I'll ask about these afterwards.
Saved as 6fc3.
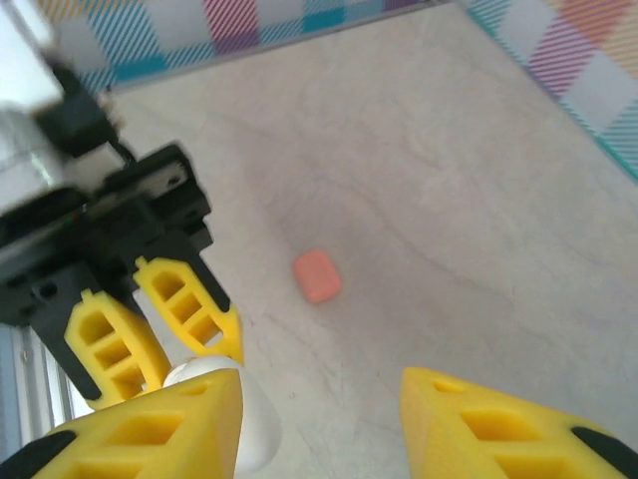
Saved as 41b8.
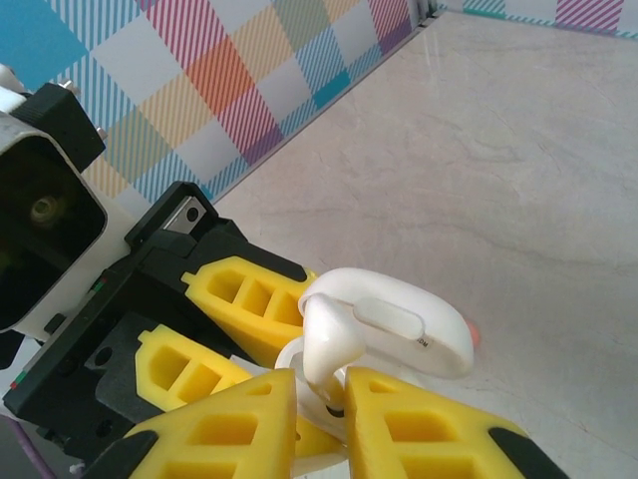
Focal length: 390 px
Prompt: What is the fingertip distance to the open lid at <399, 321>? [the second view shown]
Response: 1.0in

